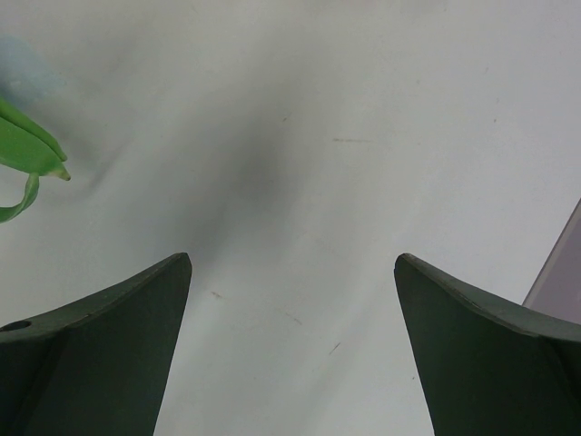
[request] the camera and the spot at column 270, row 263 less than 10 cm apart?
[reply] Nope.
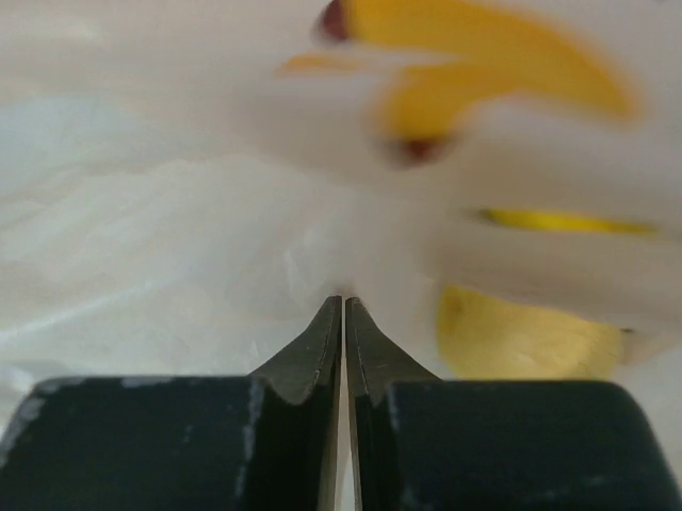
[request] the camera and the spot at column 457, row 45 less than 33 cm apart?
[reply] Yep.
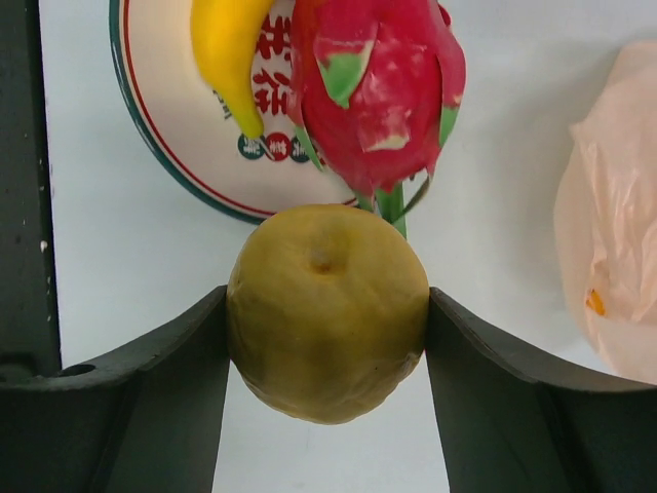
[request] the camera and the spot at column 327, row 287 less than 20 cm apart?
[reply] Yep.
